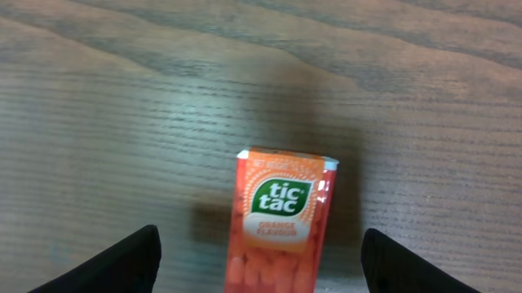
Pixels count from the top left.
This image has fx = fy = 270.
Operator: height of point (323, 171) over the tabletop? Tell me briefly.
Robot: Its height is 17 millimeters.
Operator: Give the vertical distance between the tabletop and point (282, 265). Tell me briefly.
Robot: Its height is 15 millimeters.
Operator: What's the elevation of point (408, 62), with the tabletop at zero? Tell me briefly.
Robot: It's 0 millimeters up.
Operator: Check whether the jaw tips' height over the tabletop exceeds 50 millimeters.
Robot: no
